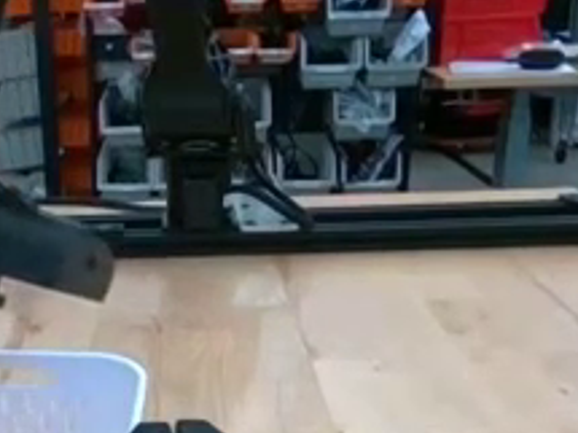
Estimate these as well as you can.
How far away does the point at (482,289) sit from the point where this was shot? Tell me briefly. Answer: The depth is 0.672 meters.
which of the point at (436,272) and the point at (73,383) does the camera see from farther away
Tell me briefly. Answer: the point at (436,272)
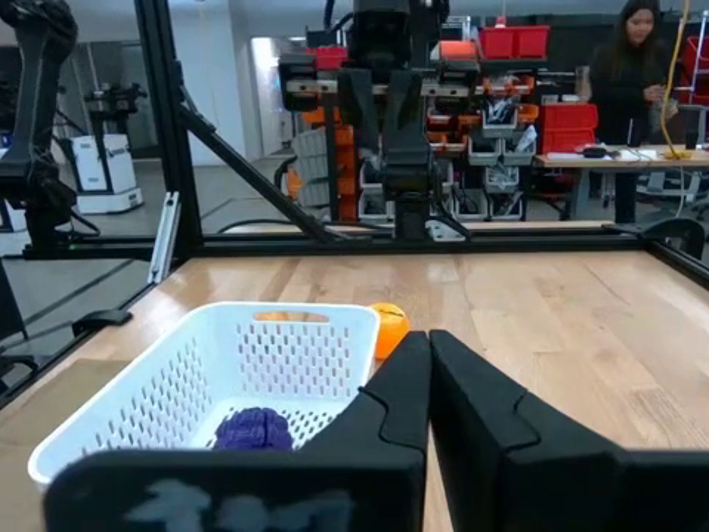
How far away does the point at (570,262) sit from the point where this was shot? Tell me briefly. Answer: The depth is 0.677 meters.
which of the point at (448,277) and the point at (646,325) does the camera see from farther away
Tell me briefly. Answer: the point at (448,277)
